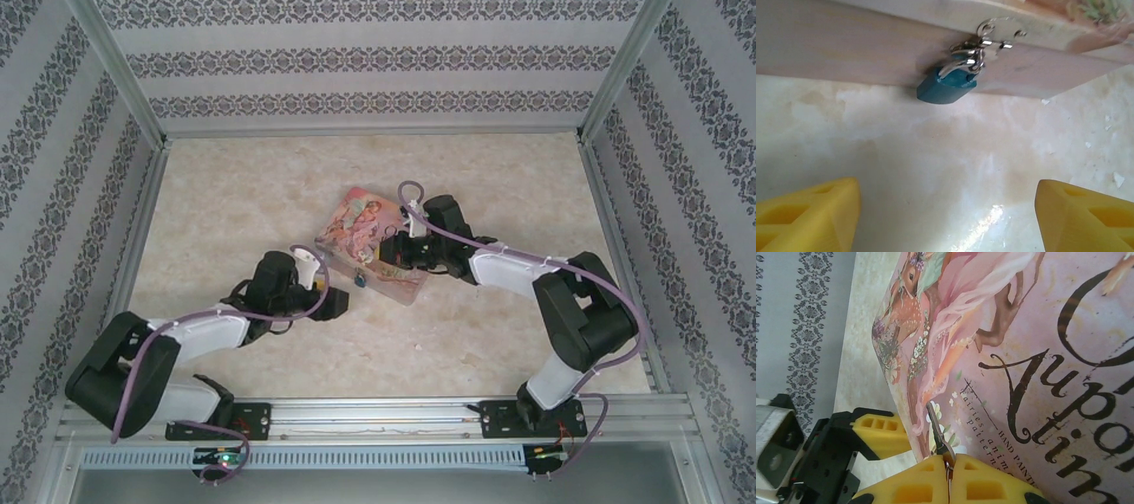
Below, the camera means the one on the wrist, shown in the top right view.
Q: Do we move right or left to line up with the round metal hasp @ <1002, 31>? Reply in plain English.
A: The round metal hasp @ <1002, 31> lies to the gripper's right.
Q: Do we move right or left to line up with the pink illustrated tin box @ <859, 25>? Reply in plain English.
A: The pink illustrated tin box @ <859, 25> lies to the gripper's left.
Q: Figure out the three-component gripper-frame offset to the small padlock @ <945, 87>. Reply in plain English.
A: In the tool frame, the small padlock @ <945, 87> is offset from the fingertips by 0.1 centimetres left, 2.0 centimetres up and 5.0 centimetres forward.
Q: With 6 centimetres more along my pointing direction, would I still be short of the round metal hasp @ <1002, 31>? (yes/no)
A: No
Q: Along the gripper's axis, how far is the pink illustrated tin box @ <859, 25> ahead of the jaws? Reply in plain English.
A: The axial distance from the jaws to the pink illustrated tin box @ <859, 25> is 2.8 centimetres.
